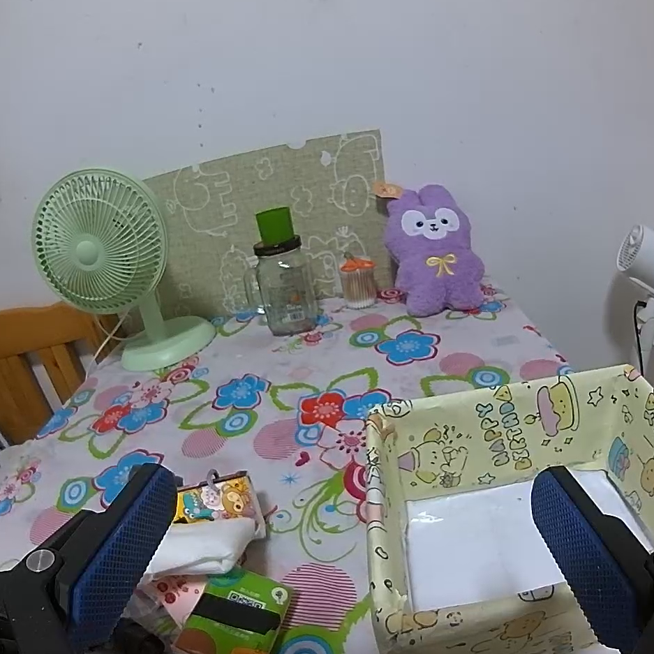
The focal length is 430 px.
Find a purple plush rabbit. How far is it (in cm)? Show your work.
Pixel: (428, 228)
Edges: (397, 260), (470, 242)
Span in the image = √((470 − 397)² + (260 − 242)²) = 75 px
Real span ≈ 11.6 cm
Distance = focal length × real span ÷ span in the image = 430 × 11.6 ÷ 75 = 66.5 cm
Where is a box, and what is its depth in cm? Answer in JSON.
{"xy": [230, 632], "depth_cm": 20.5}
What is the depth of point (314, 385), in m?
0.505
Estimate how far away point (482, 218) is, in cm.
71.8
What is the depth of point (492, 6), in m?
0.544
